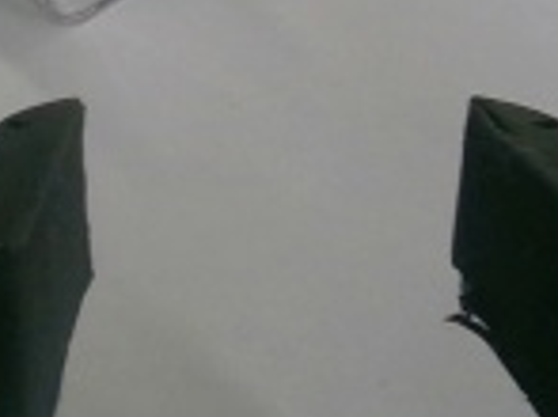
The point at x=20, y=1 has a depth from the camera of 23.6 centimetres.
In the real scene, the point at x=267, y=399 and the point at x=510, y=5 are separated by 13.5 centimetres, point to point.
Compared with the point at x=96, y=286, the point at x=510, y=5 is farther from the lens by 4.7 centimetres.
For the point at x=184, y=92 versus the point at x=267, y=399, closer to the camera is the point at x=267, y=399.
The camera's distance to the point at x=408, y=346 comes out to 19.0 centimetres.
